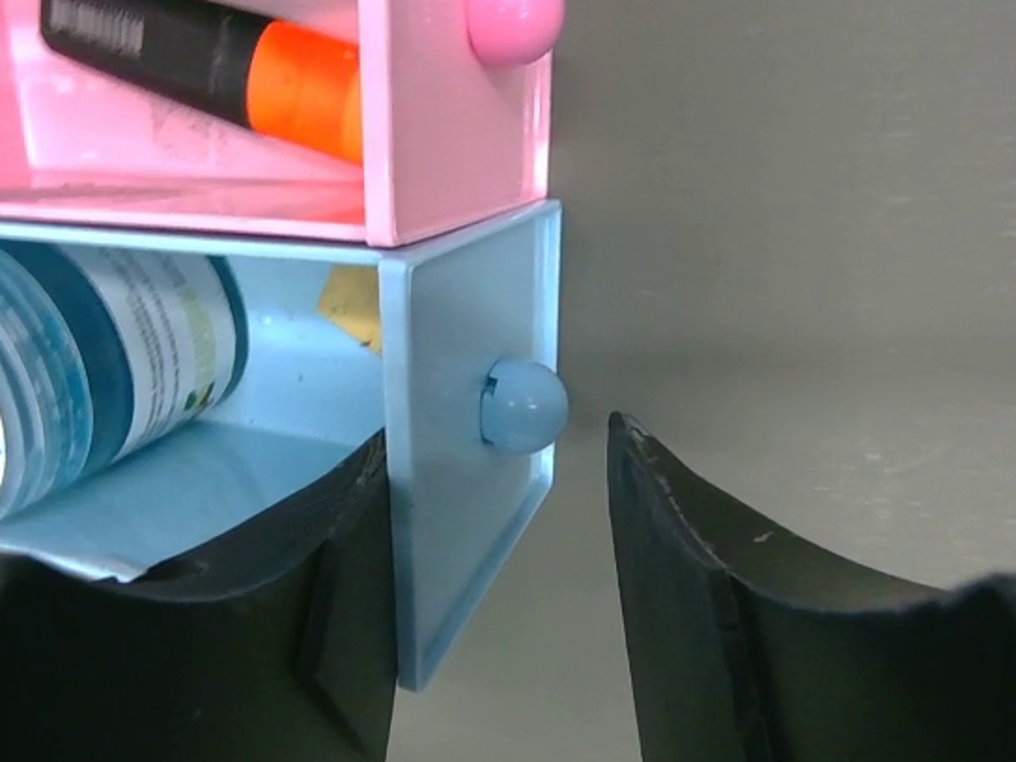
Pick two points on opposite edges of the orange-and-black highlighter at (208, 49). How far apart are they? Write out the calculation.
Real span: about 2.6 cm
Edge pixels: (189, 107), (223, 4)
Span in pixels = sqrt((223 - 189)^2 + (107 - 4)^2) = 108 px
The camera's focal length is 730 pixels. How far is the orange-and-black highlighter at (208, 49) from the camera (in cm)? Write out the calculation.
Depth = focal length * real span / span in pixels = 730 * 2.6 / 108 = 17.6 cm
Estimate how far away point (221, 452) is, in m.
0.198
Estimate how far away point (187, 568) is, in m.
0.075
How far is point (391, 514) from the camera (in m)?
0.116
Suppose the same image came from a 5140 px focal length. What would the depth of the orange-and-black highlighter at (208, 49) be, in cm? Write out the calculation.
Depth = focal length * real span / span in pixels = 5140 * 2.6 / 108 = 123.7 cm
